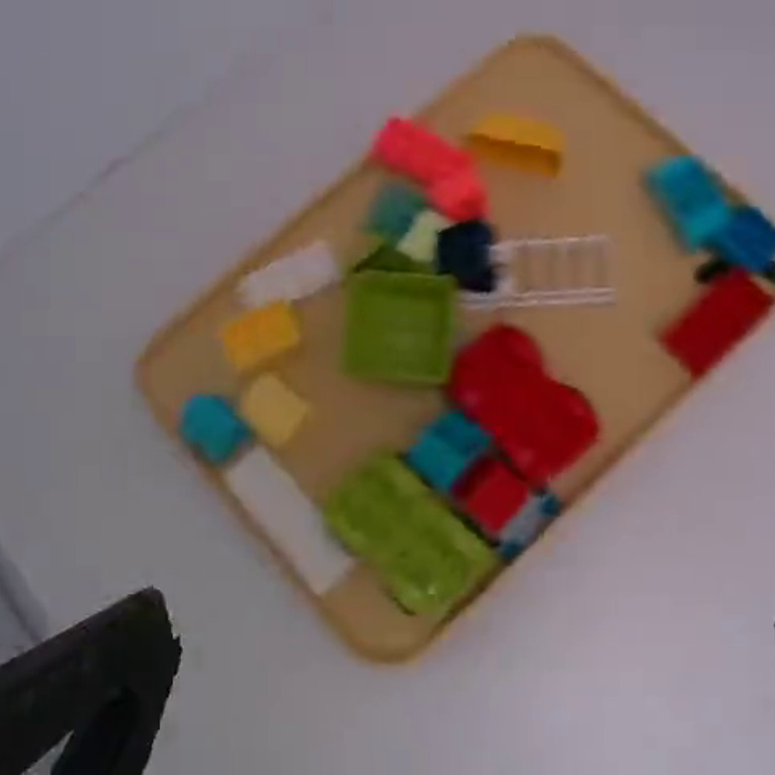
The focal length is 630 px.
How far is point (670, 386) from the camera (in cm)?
39.8
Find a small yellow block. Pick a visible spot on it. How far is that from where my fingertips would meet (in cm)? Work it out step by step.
Where the fingertips would meet: at (480, 622), depth ~ 9.5 cm
Small yellow block: at (262, 336), depth ~ 39.6 cm
Ahead = object depth - fingertip depth = 39.6 - 9.5 = 30.1 cm
Right of the fingertips ~ -13.6 cm
Down from the fingertips ~ -7.0 cm
Straight-line distance = sqrt(ahead**2 + right**2 + down**2) = sqrt(30.1**2 + (-13.6)**2 + (-7.0)**2) = 33.8 cm
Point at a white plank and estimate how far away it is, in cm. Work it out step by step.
Position in the image: (289, 517)
Edges: (239, 457), (340, 581)
Apparent span = sqrt((340 - 239)**2 + (581 - 457)**2) = 160 px
True span ~ 10.0 cm
Depth = focal length * true span / apparent span = 630 * 10.0 / 160 = 39.4 cm
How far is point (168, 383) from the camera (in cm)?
41.3
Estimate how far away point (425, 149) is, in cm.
41.8
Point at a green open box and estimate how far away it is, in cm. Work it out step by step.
Position in the image: (401, 330)
Edges: (396, 385), (402, 274)
Apparent span = sqrt((402 - 396)**2 + (385 - 274)**2) = 111 px
True span ~ 6.6 cm
Depth = focal length * true span / apparent span = 630 * 6.6 / 111 = 37.5 cm
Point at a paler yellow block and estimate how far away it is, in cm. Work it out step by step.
Position in the image: (276, 412)
Edges: (250, 387), (295, 432)
Apparent span = sqrt((295 - 250)**2 + (432 - 387)**2) = 64 px
True span ~ 4.1 cm
Depth = focal length * true span / apparent span = 630 * 4.1 / 64 = 40.4 cm
